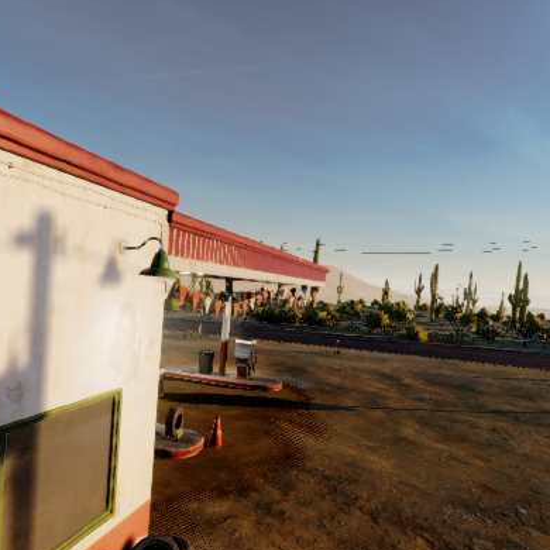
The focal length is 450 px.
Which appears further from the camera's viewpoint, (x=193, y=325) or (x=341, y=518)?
(x=193, y=325)

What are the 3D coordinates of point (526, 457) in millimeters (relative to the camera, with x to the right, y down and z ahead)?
(6342, 4649, 11313)

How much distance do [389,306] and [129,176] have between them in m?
60.7

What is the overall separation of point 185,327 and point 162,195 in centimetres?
2701

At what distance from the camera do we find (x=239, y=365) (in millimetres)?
17116

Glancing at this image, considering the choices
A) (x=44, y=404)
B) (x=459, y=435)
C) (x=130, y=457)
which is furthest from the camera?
(x=459, y=435)

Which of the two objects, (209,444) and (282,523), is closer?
(282,523)

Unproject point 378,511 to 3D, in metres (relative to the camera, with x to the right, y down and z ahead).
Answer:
(1.86, 4.28, 7.89)

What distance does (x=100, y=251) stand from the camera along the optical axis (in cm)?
480

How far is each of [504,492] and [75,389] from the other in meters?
8.81

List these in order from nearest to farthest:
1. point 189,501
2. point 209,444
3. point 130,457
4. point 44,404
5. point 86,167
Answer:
1. point 44,404
2. point 86,167
3. point 130,457
4. point 189,501
5. point 209,444

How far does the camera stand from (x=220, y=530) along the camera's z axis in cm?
674

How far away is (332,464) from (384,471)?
1.14m

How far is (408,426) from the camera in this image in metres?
13.3

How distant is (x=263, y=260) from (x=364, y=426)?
20.3 ft

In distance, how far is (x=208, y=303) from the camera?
332 inches

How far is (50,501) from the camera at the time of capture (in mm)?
4279

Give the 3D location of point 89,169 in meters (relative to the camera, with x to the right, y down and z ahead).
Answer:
(-1.82, -1.01, 4.45)

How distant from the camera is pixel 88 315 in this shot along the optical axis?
465cm

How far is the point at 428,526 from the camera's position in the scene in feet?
24.6

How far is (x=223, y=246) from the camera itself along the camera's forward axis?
8.13 meters

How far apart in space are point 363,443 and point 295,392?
17.6 ft
